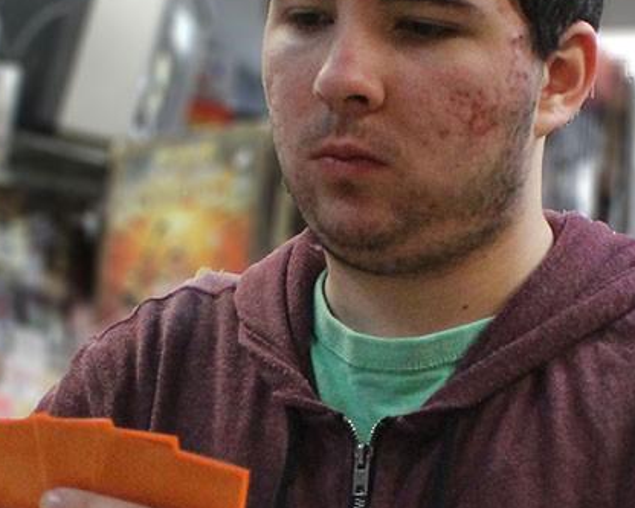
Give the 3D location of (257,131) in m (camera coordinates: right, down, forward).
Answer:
(-0.10, -0.21, 3.07)

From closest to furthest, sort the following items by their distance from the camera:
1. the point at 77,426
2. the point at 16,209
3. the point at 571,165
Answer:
the point at 77,426 → the point at 571,165 → the point at 16,209

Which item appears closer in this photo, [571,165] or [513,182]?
[513,182]

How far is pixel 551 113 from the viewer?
1462 millimetres

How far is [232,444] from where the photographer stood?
1.37 m

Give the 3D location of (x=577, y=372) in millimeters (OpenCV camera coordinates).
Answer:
(193, 88, 1313)

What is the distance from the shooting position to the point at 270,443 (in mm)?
1352

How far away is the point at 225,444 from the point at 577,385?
11.0 inches

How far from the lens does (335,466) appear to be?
1319 millimetres

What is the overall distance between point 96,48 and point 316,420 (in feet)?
10.1

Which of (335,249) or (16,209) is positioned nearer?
(335,249)

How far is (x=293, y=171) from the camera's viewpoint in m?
1.33

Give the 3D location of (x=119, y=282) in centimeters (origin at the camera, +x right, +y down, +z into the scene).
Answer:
(-37, 6, 339)

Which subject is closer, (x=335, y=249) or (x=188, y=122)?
(x=335, y=249)

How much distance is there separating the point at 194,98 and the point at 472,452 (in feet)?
11.6

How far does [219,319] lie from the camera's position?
147cm

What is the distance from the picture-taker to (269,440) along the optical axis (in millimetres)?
1354

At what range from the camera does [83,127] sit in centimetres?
421

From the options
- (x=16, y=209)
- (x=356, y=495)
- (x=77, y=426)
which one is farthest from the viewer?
(x=16, y=209)

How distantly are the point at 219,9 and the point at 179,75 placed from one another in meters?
1.50

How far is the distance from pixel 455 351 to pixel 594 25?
325 mm

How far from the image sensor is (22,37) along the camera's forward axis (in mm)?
4401

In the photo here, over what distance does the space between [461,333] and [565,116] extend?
9.2 inches
